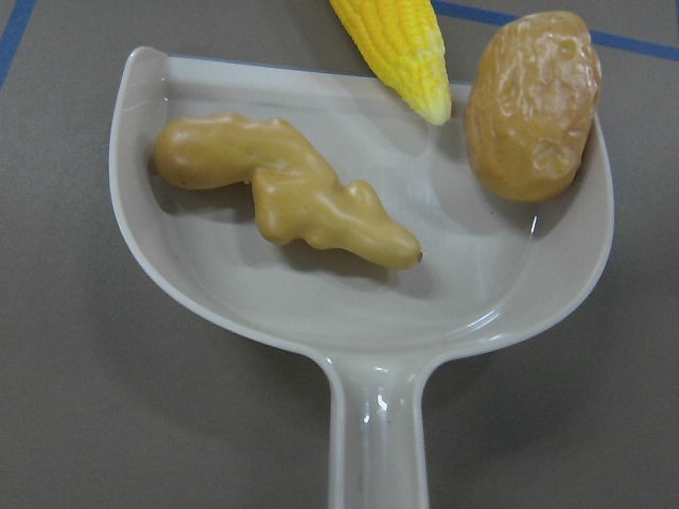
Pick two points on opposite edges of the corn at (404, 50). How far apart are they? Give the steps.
Actual span ≈ 3.9 cm
Endpoints: (372, 70), (440, 28)
Span in the image = √((440 - 372)² + (70 - 28)²) = 80 px
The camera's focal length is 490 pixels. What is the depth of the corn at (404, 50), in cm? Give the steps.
Depth = focal length · actual span / span in the image = 490 · 3.9 / 80 = 23.9 cm
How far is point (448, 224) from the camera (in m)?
0.257
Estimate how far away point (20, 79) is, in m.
0.258
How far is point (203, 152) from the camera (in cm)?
22.5
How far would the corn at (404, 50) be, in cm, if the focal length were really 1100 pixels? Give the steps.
Depth = focal length · actual span / span in the image = 1100 · 3.9 / 80 = 53.6 cm
